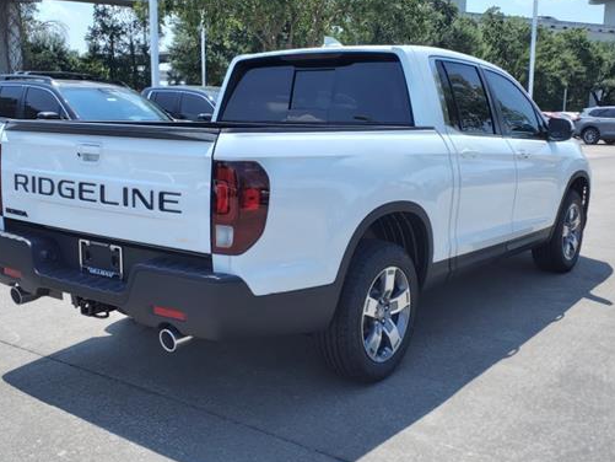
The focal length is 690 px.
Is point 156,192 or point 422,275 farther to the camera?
point 422,275

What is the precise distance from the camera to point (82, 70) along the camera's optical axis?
169 feet

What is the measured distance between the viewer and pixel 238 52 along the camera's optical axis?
40.7m

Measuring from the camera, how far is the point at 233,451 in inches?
131

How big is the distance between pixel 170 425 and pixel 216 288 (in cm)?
94

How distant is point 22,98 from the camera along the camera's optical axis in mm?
10018

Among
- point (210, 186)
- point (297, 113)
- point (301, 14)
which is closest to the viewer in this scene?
point (210, 186)

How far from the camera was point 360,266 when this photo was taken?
3792mm

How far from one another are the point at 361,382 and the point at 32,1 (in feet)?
148

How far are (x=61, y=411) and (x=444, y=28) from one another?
43471 mm

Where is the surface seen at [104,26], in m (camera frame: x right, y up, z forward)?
(-15.49, 15.63, 52.09)

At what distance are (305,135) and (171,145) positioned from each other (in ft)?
2.16

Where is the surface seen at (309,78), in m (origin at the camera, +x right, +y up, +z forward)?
(0.02, 1.10, 4.90)

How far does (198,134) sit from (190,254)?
584 mm

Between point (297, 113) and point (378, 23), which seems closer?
point (297, 113)

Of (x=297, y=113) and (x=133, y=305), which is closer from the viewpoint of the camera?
(x=133, y=305)

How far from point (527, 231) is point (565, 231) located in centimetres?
115

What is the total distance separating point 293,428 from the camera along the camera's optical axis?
3.56m

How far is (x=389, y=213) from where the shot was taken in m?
3.92

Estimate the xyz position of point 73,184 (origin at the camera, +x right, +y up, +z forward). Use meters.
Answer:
(-1.29, 0.25, 3.76)

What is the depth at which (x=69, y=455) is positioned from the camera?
3302 millimetres

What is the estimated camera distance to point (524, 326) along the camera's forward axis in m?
5.17

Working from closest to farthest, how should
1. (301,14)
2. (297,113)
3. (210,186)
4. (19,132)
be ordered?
1. (210,186)
2. (19,132)
3. (297,113)
4. (301,14)
